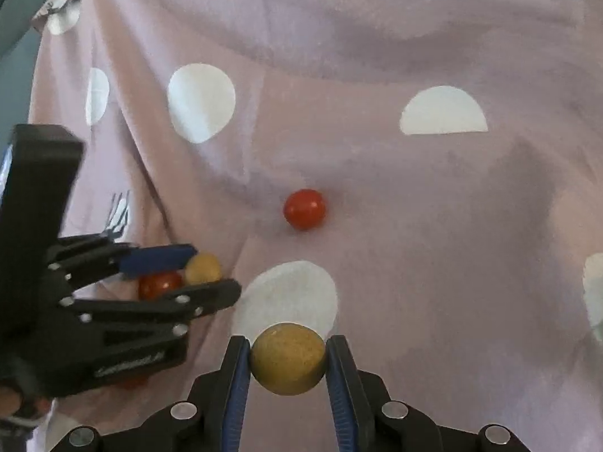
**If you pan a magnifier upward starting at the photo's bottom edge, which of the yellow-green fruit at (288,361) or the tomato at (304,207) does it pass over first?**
The yellow-green fruit

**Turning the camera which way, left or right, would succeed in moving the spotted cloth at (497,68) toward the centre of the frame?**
Right

